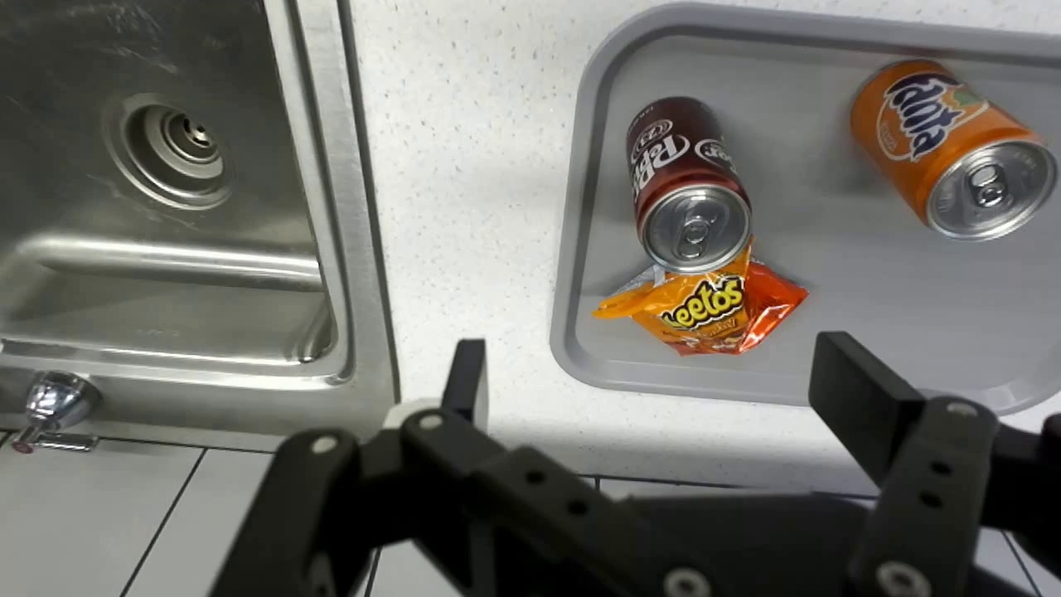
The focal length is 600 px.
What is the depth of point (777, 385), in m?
0.512
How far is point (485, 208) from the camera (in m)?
0.424
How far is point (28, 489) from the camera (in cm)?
57.8
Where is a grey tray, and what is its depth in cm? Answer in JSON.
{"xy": [879, 306], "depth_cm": 45.6}
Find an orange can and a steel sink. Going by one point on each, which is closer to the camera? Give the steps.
Orange can: pixel (928, 132), depth: about 29.1 cm
Steel sink: pixel (199, 266), depth: about 60.5 cm
Depths: 29.1 < 60.5
Closer: orange can
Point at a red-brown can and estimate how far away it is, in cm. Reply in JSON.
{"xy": [676, 154], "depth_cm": 30.6}
